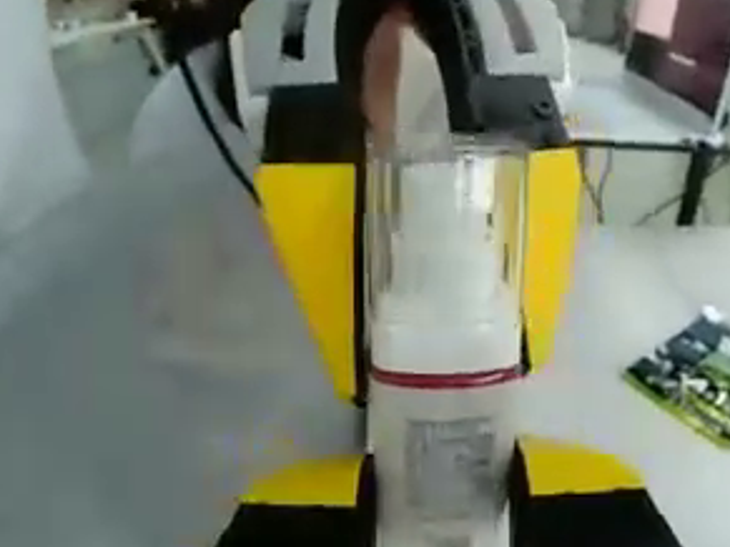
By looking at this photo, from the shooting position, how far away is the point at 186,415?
14.17 inches

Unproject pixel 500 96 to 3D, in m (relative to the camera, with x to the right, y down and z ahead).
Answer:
(0.032, -0.042, 0.119)

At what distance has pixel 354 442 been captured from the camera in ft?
1.12

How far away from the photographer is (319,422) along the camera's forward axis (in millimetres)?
359

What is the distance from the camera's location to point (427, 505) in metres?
0.10

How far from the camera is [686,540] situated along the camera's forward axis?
0.25 meters

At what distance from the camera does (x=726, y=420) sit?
1.074 ft

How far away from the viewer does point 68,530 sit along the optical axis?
26.2cm

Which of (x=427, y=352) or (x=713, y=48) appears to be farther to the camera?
(x=713, y=48)

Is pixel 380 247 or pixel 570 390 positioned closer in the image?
pixel 380 247

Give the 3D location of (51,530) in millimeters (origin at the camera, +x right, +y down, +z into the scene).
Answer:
(-198, 161, 259)

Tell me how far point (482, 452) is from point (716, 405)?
0.36 metres

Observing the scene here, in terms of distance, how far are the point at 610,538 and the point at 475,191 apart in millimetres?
61

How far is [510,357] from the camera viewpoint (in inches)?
3.48

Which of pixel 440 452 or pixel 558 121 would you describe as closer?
pixel 440 452

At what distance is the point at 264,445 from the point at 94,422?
0.13 m

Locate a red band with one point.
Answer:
[450, 380]

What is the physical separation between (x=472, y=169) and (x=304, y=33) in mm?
69
